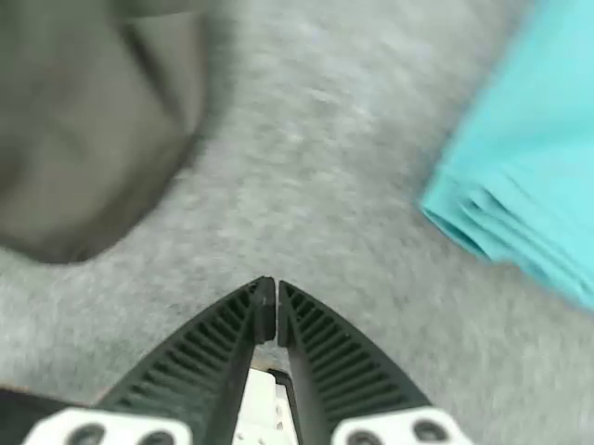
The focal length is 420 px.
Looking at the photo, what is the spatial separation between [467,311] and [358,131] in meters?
0.124

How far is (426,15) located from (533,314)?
18.1cm

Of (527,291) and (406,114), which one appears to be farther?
(527,291)

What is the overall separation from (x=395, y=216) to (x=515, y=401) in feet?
0.473

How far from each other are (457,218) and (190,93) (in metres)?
0.147

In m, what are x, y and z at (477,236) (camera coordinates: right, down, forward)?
(0.086, 0.007, 0.211)

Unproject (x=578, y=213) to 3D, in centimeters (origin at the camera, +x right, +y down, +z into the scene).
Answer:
(13.7, -0.5, 21.1)

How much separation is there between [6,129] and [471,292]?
10.33 inches

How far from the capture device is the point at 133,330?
233 mm

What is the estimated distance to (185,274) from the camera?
229mm

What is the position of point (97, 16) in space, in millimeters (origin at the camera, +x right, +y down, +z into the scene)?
(-100, -99, 201)

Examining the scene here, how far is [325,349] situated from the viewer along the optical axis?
0.333ft

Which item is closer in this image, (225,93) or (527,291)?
(225,93)

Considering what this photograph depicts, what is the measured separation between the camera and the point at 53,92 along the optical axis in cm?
20.5

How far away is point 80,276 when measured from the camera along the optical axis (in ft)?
0.737

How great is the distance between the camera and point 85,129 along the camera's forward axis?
21.0cm

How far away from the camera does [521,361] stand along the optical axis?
10.12 inches

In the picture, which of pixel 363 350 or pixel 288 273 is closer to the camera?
pixel 363 350

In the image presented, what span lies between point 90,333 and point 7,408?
6.0cm

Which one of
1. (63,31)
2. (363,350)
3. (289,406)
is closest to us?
(363,350)

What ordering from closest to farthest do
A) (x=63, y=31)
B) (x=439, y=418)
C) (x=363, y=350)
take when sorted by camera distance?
(x=439, y=418) < (x=363, y=350) < (x=63, y=31)

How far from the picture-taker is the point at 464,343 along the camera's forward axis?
251mm

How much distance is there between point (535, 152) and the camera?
200mm
